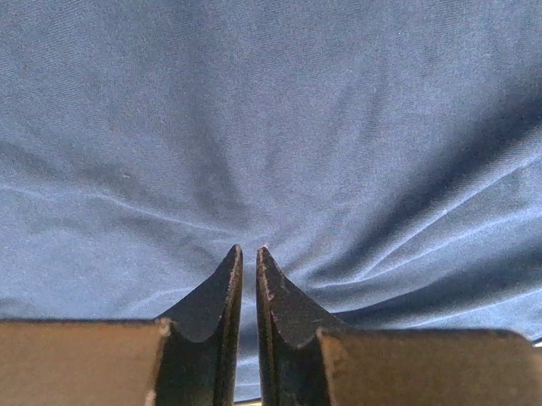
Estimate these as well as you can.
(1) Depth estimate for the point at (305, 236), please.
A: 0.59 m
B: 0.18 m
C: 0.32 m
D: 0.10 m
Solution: B: 0.18 m
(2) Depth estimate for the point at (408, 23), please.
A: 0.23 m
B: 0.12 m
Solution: B: 0.12 m
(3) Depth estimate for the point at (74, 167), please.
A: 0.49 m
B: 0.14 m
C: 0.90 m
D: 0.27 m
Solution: B: 0.14 m
